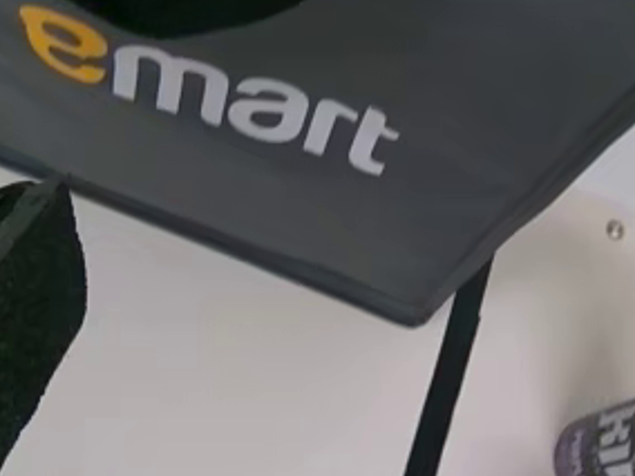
Q1. Measure the surface at 390,376 to the surface at 220,347, straight line. In cm, please.
A1. Straight line: 10.1 cm.

Q2. Estimate how far from the lens the surface at 110,208 is. In cm, please.
A2. Close to 54.0 cm.

Q3. How much is the distance from the surface at 448,403 to the surface at 133,430? In cm, please.
A3. It's about 17.8 cm.

